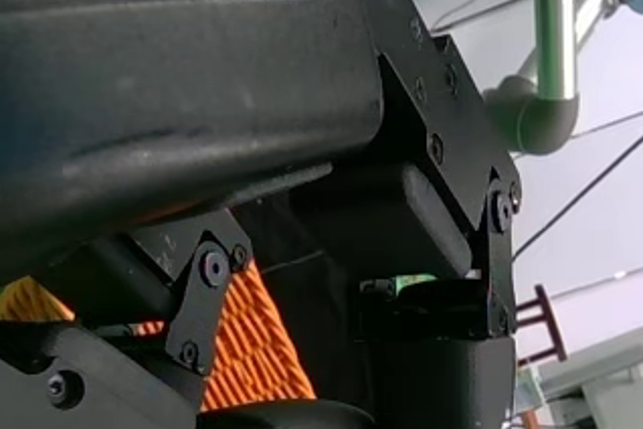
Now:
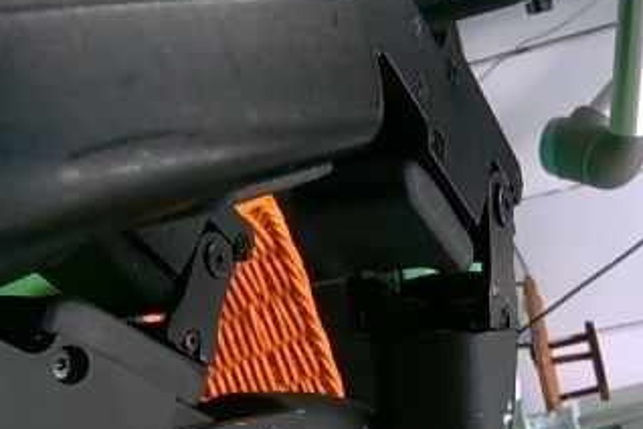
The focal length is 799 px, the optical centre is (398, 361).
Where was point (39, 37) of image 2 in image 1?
on the gripper
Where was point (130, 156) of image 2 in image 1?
on the gripper
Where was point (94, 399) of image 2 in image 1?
on the gripper
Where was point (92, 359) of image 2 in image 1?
on the gripper
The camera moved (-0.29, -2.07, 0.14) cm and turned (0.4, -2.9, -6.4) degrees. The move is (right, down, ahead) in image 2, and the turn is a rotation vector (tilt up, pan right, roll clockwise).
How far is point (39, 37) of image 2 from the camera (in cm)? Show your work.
In image 1: it moves with the camera, so can't triangulate
Depth by eye: about 5.7 cm
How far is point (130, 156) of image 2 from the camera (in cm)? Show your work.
In image 1: it moves with the camera, so can't triangulate
Depth by eye: about 6.5 cm
